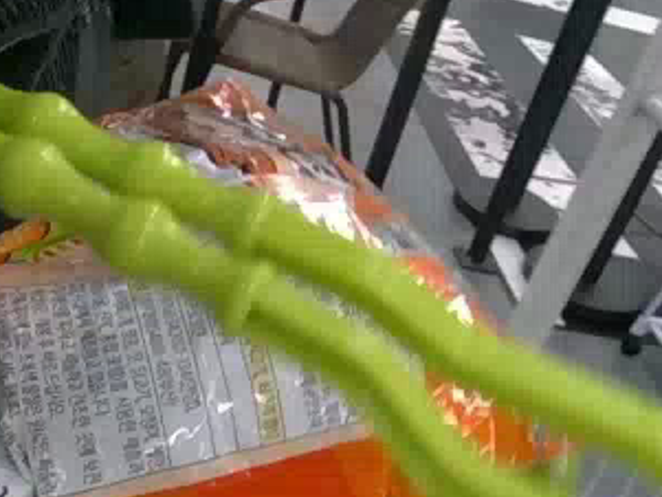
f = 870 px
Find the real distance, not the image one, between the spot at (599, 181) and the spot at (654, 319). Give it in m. ~1.844m
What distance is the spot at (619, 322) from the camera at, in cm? ~217.4cm
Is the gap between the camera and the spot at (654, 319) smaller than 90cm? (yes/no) no
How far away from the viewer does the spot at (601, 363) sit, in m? ~2.040m
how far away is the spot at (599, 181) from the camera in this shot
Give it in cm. ~38.9cm
